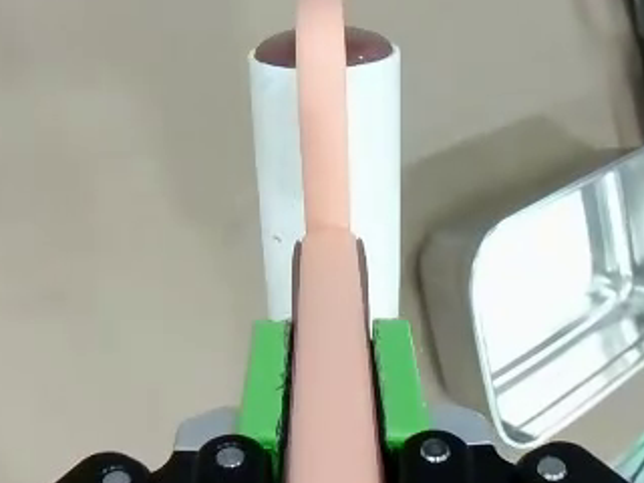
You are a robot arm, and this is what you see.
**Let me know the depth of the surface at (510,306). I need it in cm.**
42.0 cm

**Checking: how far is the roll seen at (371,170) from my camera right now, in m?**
0.190 m

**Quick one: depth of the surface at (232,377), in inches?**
13.4 in

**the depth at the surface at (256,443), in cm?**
11.3 cm

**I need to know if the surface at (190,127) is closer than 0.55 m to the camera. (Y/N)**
Y

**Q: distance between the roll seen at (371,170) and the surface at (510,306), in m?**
0.256 m

